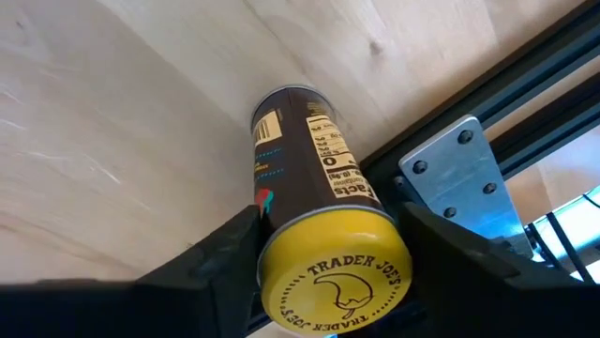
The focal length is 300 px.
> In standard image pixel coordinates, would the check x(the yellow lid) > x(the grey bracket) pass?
no
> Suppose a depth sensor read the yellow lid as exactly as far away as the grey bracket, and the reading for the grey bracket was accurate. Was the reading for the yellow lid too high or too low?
too high
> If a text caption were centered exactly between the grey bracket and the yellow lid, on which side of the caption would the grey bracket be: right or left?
right
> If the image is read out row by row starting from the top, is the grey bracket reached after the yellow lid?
no
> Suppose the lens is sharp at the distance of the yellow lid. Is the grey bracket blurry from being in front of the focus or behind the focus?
behind the focus
